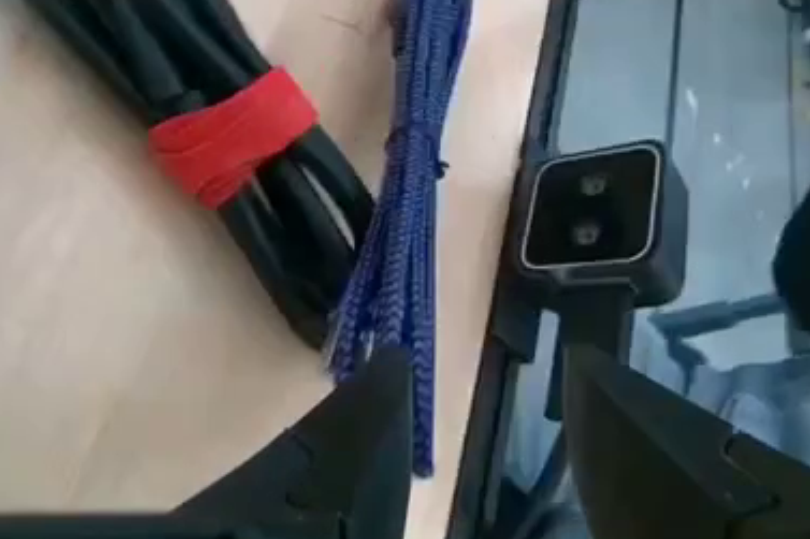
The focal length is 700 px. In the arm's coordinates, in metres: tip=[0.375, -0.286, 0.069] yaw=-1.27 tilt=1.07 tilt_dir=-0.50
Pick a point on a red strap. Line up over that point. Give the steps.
Red strap: pixel (215, 142)
Spot straight below the gripper: (228, 407)
Error right in the image ≈ -0.023 m
Error up in the image ≈ 0.047 m
Image right, in the arm's axes = (cos(yaw), sin(yaw)) = (cos(-1.27), sin(-1.27)) = (0.296, -0.955)
Image up, in the arm's axes = (-sin(yaw), cos(yaw)) = (0.955, 0.296)
Move = error right × image right + error up × image up = -0.023 × (0.296, -0.955) + 0.047 × (0.955, 0.296) = (0.038, 0.036) m
Target = tip + move = (0.375, -0.286) + (0.038, 0.036) = (0.413, -0.250) m
Distance to move = √(0.038² + 0.036²) = 0.052 m
Lined up to begin with (within 0.02 m)? 0.052 ≥ 0.02, so no
